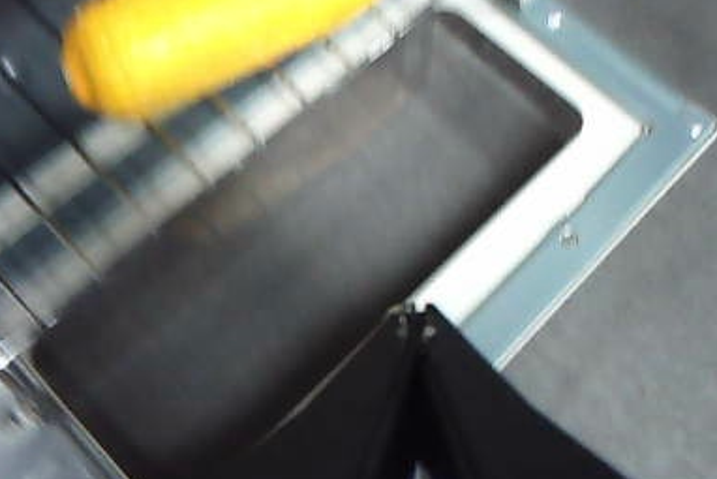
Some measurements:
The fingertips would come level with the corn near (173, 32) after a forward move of 0.167 meters.
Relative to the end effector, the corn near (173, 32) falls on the left.
